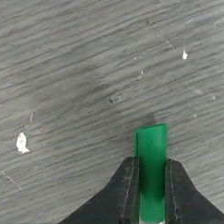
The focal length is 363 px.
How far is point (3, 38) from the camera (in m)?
0.145
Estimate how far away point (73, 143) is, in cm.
15.8
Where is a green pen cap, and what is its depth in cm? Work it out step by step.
Location: (152, 146)
Edge pixels: (150, 125), (150, 223)
Size in pixels = 223 - 125 = 98 px
Actual size ~ 4.0 cm
Distance = focal length * actual size / size in pixels = 363 * 4.0 / 98 = 14.8 cm
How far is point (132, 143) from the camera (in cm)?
15.8
